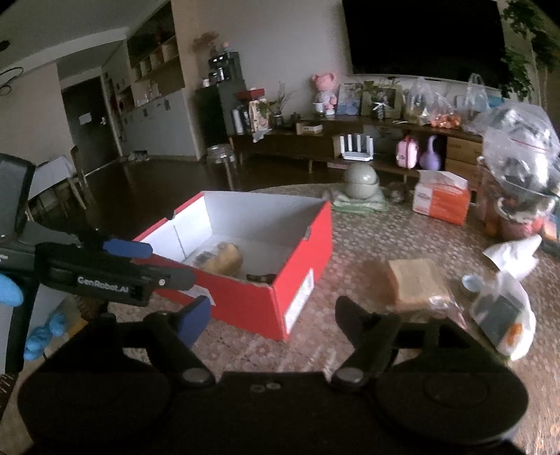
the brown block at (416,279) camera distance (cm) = 35
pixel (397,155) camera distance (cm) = 158
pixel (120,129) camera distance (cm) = 428
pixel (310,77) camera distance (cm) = 198
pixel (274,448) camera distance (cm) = 4
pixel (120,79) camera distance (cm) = 348
